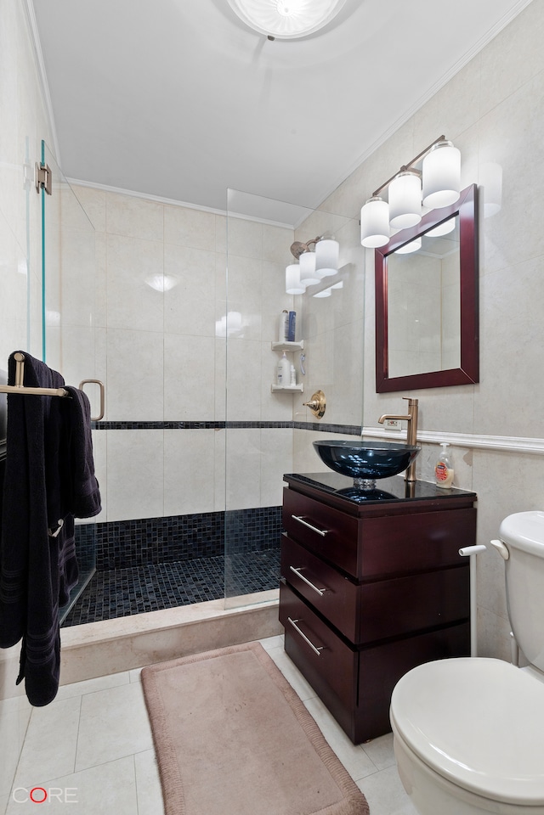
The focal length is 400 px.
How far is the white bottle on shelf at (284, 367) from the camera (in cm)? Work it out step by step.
Endpoints: (283, 351), (283, 388)
Physical size ≈ 20.9 cm
Size in pixels = 388 - 351 = 37 px
Distance from the camera = focal length × physical size / size in pixels = 400 × 20.9 / 37 = 225.9 cm
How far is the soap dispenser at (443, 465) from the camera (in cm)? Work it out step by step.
Endpoints: (444, 443), (444, 488)
Physical size ≈ 17.6 cm
Size in pixels = 488 - 443 = 45 px
Distance from the camera = focal length × physical size / size in pixels = 400 × 17.6 / 45 = 156.4 cm
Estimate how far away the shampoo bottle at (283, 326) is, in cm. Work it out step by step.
Endpoints: (284, 309), (282, 343)
Physical size ≈ 18.6 cm
Size in pixels = √((284 - 282)² + (343 - 309)²) = 34 px
Distance from the camera = focal length × physical size / size in pixels = 400 × 18.6 / 34 = 218.8 cm
